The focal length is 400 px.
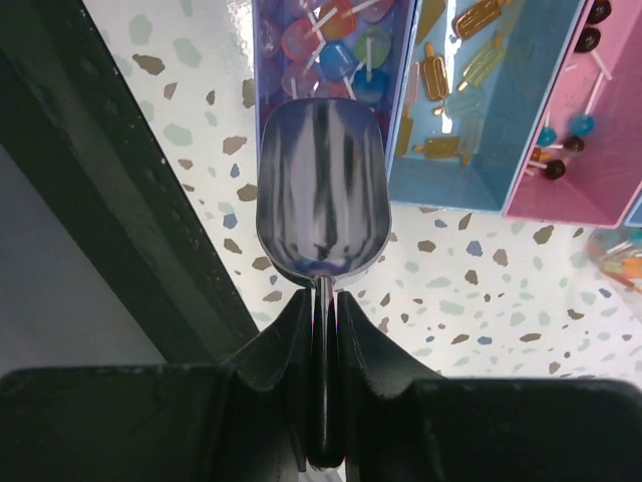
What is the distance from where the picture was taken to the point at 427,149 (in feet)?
0.929

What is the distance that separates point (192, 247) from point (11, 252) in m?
0.163

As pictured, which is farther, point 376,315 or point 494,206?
point 376,315

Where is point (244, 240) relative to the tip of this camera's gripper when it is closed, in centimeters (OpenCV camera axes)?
(-7.2, -2.4, 19.3)

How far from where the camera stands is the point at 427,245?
1.115ft

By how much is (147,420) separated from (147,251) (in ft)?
1.129

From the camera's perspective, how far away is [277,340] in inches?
3.63

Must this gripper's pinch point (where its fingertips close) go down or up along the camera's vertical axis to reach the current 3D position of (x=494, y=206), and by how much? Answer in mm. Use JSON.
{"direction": "up", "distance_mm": 43}

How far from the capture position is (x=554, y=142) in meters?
0.277

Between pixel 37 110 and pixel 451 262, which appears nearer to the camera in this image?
pixel 37 110

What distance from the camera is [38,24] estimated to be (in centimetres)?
24.6

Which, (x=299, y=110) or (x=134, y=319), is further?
(x=134, y=319)

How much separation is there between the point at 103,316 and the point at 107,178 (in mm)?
158

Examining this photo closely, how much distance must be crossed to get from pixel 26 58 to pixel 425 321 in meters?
0.381

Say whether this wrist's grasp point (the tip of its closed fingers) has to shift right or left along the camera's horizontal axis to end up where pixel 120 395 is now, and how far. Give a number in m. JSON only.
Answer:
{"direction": "left", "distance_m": 0.016}

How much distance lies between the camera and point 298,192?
0.119 metres

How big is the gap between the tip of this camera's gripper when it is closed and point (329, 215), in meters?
0.042

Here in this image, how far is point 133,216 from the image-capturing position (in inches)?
12.76

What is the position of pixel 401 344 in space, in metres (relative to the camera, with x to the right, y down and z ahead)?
(0.076, 0.102, 0.414)

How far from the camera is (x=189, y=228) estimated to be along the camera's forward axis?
33.3 centimetres

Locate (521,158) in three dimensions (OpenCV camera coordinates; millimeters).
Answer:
(105, -49, 214)

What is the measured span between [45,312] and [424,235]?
37.6 cm

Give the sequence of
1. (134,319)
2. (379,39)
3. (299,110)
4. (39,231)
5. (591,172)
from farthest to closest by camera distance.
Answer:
(134,319) → (39,231) → (591,172) → (379,39) → (299,110)

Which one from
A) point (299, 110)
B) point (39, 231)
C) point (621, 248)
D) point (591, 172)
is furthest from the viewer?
point (39, 231)

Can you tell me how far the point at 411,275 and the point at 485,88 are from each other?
6.59 inches

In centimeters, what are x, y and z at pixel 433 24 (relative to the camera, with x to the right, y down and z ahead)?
(6.4, -13.5, 23.7)

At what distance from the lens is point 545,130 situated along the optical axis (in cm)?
26.6
